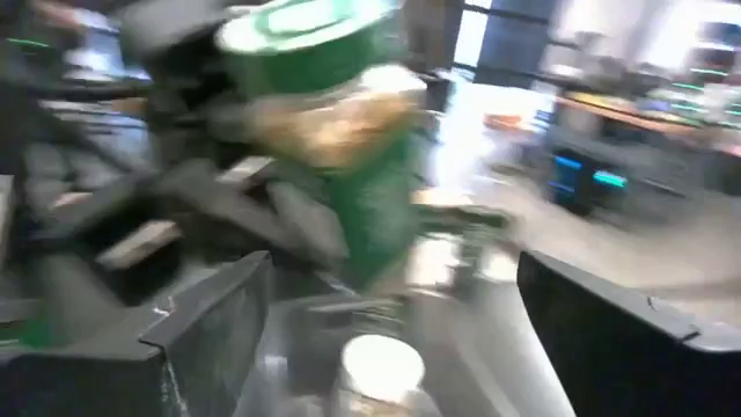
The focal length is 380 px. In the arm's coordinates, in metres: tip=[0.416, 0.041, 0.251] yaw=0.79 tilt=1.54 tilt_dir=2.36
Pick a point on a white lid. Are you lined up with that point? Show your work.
White lid: pixel (375, 368)
Going straight down, the gripper lands: below the picture
Offset right in the picture ≈ 0.010 m
Offset up in the picture ≈ 0.106 m
Picture right, in the arm's axes = (cos(yaw), sin(yaw)) = (cos(0.79), sin(0.79)) = (0.704, 0.710)
Picture up, in the arm's axes = (-sin(yaw), cos(yaw)) = (-0.710, 0.704)
Move = offset right * picture right + offset up * picture up = 0.010 * (0.704, 0.710) + 0.106 * (-0.710, 0.704) = (-0.068, 0.082) m
Goal = tip + move = (0.416, 0.041) + (-0.068, 0.082) = (0.348, 0.123) m
Distance to move = sqrt((-0.068)^2 + 0.082^2) = 0.107 m
Lined up (within 0.02 m)? 0.107 >= 0.02, so no
